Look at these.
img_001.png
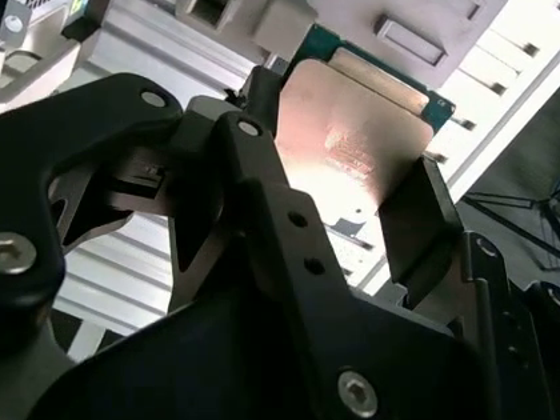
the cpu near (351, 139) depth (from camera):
0.14 m
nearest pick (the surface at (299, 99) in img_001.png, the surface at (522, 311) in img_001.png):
The surface at (522, 311) in img_001.png
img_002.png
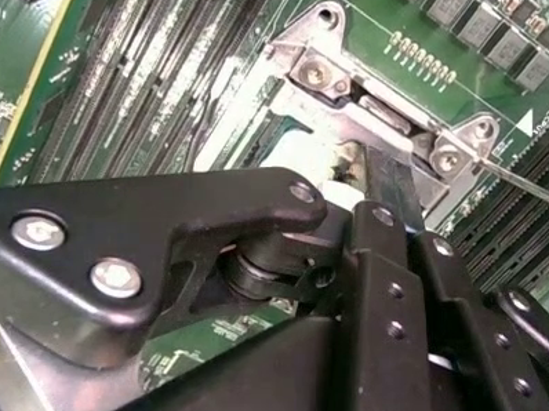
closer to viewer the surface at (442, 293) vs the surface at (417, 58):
The surface at (442, 293)
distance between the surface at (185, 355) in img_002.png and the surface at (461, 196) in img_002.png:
0.12 m
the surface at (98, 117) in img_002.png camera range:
0.16 m
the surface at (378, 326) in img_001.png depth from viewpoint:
0.08 m
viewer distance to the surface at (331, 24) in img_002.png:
0.15 m
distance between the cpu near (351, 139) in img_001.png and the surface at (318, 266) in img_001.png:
0.07 m
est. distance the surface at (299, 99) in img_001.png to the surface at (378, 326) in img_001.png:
0.07 m
